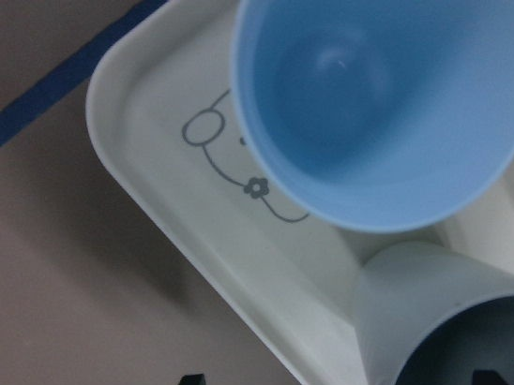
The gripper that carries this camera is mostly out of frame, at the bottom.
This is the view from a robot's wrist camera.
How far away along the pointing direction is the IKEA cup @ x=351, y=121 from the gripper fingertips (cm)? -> About 2.2 cm.
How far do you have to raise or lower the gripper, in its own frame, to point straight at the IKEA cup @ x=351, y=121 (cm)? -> 9.8 cm up.
